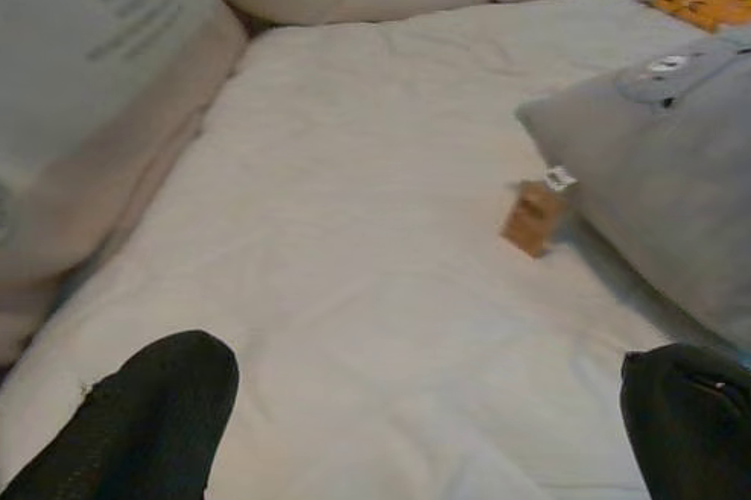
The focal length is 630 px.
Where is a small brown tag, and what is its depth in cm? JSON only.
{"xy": [535, 216], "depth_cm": 48.7}
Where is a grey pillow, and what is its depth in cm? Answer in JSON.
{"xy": [712, 154], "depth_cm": 35.7}
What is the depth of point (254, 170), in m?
0.675
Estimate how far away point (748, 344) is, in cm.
34.7
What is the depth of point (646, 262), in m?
0.390
